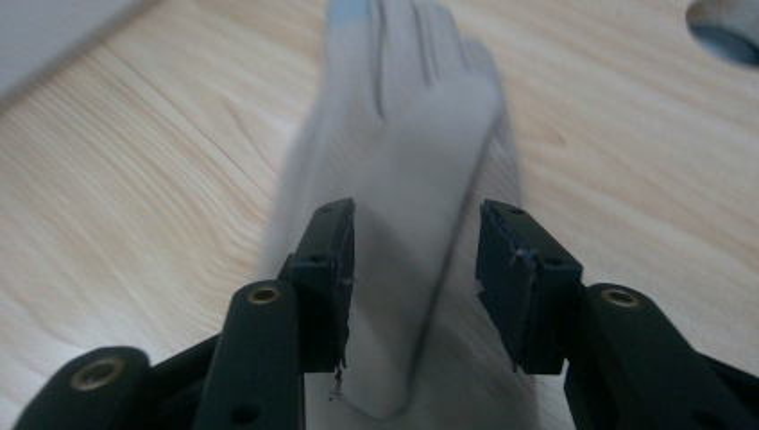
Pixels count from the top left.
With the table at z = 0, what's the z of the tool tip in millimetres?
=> The drop is 19 mm.
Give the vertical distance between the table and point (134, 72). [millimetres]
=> Its height is 0 mm.
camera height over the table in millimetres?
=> The camera is at 124 mm.
